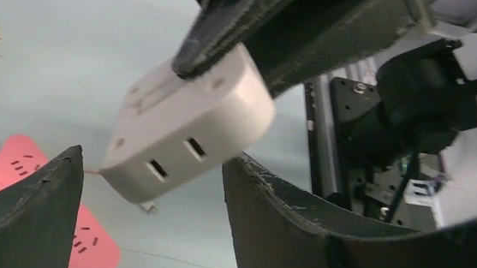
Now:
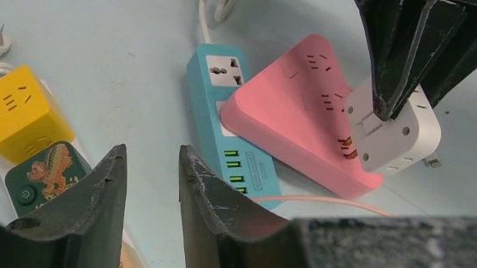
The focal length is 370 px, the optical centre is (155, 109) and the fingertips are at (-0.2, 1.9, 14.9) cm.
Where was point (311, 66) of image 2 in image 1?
[19, 173]
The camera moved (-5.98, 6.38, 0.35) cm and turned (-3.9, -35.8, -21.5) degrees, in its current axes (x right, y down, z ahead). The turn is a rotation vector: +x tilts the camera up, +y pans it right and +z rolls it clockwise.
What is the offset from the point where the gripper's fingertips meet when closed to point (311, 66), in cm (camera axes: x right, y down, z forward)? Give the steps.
Same point in image 1: (19, 173)
Lens distortion: small
Corrected for the turn = (19, 173) rotated by (3.9, 35.8, 21.5) degrees = (244, 136)
Disparity in y = 136 - 66 = 70 px
Pixels from centre = 136 - 109 = 27 px
Depth = (focal length * move down - pixels from centre * move ahead) / disparity = (370 * 6.38 - 27 * 0.35) / 70 = (2360.6 - 9.45) / 70 = 2351.15 / 70 = 33.6 cm
Right of the camera = (x - centre x) * depth / focal length = (311 - 155) * 33.6 / 370 = 14.2 cm
Down from the camera = (y - centre y) * depth / focal length = (66 - 109) * 33.6 / 370 = -3.9 cm
Offset = (right, down, depth) - fingertips = (14.2, -3.9, 33.6) - (-0.2, 1.9, 14.9) = (14.4, -5.8, 18.7) cm
Between the fingers? no
